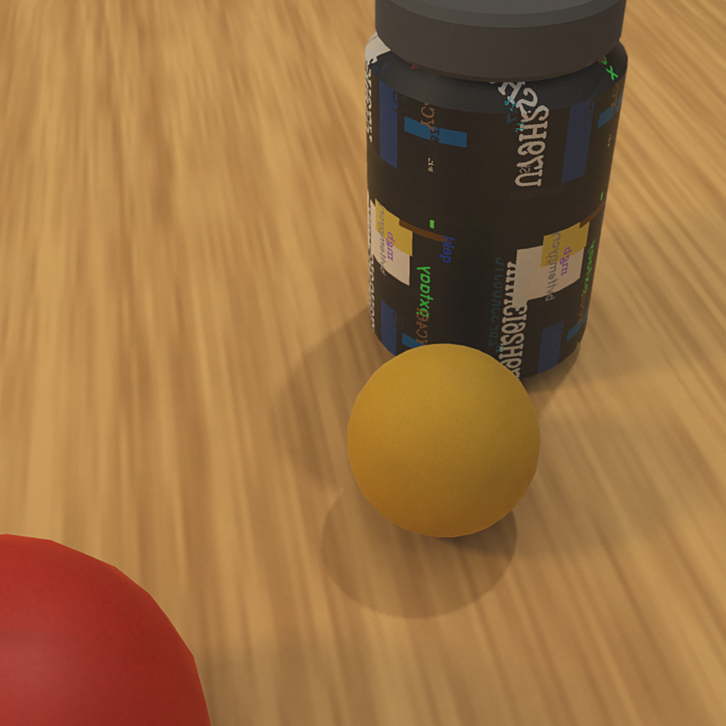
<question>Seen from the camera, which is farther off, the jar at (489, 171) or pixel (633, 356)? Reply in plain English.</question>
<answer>Pixel (633, 356), I'd say.</answer>
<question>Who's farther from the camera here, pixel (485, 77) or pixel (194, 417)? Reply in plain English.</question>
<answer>It would be pixel (194, 417).</answer>
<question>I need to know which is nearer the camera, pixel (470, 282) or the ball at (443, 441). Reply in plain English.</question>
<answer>The ball at (443, 441).</answer>
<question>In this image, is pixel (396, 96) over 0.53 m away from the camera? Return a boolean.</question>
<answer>false</answer>
